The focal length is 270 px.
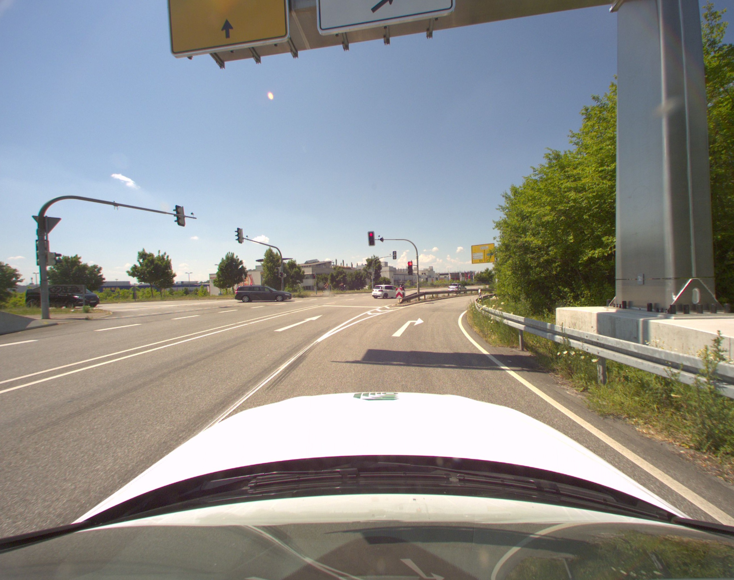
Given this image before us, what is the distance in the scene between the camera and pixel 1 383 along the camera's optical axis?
4.22 m

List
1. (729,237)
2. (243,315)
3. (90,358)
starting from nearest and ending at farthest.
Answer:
1. (90,358)
2. (729,237)
3. (243,315)

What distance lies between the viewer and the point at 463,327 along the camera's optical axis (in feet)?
33.2

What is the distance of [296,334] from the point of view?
331 inches

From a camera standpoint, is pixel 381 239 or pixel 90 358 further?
pixel 381 239

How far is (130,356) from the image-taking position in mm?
5779

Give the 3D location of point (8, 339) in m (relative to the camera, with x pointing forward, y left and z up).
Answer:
(7.44, 9.84, -1.36)

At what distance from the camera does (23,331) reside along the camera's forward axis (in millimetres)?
8700

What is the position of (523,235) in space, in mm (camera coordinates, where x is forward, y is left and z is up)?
(10935, -6032, 2072)

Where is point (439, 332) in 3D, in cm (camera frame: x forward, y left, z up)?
(908, -222, -142)

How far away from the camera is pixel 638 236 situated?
553cm

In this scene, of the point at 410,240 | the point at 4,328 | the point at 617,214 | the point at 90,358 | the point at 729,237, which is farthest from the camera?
the point at 410,240

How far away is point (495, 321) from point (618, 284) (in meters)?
2.98

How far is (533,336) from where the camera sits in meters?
6.59

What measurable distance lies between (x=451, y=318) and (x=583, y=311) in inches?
257

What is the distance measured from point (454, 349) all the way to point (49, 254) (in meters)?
17.2

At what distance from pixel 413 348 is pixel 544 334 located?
2768mm

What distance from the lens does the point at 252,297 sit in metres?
23.9

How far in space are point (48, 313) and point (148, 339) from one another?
42.3 ft

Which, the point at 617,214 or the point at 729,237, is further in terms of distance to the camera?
the point at 729,237

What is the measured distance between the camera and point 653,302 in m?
5.25

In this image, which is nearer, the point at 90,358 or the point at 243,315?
the point at 90,358

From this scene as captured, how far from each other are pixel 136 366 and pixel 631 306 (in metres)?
9.87
